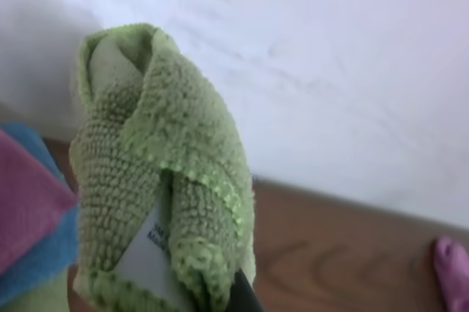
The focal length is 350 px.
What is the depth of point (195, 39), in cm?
29.8
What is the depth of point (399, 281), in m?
0.56
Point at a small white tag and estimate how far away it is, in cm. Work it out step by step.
Location: (144, 267)
Edge pixels: (114, 270), (169, 257)
Apparent span = √((169 - 114)² + (270 - 257)²) = 57 px
Real span ≈ 1.1 cm
Depth = focal length × real span / apparent span = 350 × 1.1 / 57 = 6.8 cm
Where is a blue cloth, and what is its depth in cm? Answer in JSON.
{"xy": [50, 257], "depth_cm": 24.1}
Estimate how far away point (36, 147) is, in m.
0.27
